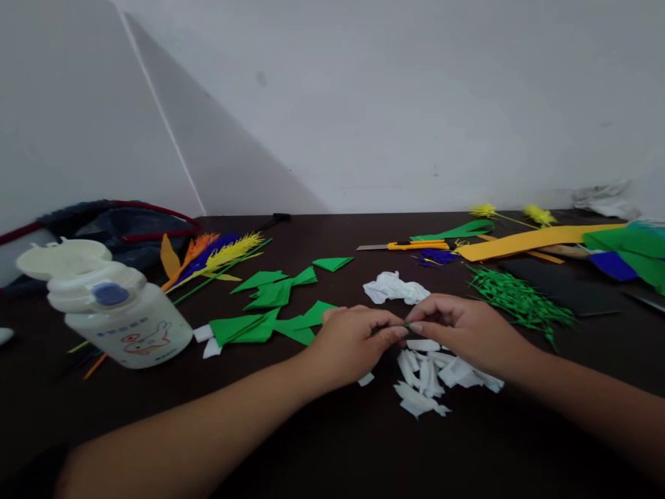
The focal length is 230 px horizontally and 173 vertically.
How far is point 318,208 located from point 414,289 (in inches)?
21.26

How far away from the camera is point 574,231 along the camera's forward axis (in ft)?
1.56

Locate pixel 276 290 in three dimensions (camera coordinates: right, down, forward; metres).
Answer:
(-0.090, 0.089, 0.391)

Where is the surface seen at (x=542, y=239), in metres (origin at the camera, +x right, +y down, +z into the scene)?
(0.457, -0.028, 0.476)

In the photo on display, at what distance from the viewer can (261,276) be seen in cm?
45.1

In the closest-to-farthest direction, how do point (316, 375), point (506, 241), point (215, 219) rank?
point (316, 375) → point (506, 241) → point (215, 219)

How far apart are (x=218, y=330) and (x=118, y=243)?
349 mm

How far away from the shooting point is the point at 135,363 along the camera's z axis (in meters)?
0.28

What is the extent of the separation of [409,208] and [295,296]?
1.803 ft

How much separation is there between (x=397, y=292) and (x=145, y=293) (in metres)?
0.31

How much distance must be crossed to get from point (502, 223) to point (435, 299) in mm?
571

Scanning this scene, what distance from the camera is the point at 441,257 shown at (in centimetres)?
46.9

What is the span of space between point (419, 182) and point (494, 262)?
0.41m

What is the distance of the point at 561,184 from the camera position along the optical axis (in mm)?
697

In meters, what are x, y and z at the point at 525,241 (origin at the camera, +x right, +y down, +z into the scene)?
(0.424, -0.024, 0.483)

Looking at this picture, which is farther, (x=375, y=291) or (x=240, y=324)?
(x=375, y=291)

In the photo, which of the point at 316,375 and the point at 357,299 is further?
the point at 357,299

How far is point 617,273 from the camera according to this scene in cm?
35.5

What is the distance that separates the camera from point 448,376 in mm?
236

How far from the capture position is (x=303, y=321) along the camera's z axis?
332 millimetres

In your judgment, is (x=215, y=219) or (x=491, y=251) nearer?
(x=491, y=251)

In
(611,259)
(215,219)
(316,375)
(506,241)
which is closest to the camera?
(316,375)

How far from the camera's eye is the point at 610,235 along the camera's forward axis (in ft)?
1.41
